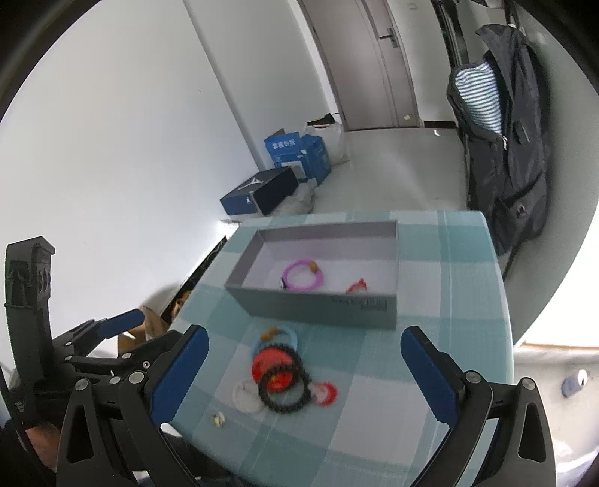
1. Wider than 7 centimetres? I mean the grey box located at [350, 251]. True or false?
true
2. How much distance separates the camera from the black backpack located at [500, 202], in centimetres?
30.4 centimetres
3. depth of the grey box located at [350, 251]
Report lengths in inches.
11.1 inches
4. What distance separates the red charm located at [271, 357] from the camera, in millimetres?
212 millimetres
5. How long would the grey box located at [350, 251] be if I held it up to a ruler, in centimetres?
19.3 centimetres
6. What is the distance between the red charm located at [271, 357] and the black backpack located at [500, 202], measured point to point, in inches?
17.7 inches
